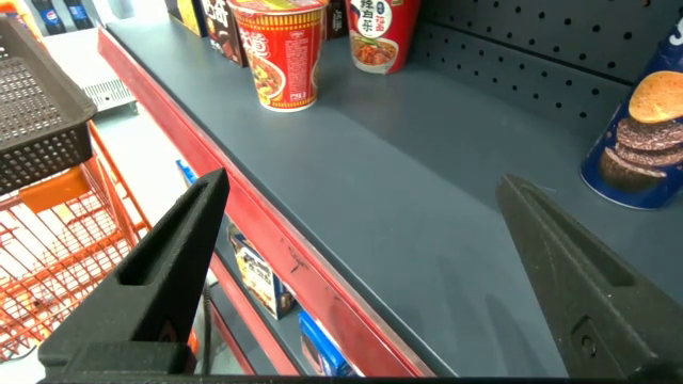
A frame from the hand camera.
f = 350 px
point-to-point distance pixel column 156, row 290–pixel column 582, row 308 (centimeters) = 9.7
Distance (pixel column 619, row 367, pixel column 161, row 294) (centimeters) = 9.6
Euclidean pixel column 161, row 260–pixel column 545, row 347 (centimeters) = 18.2
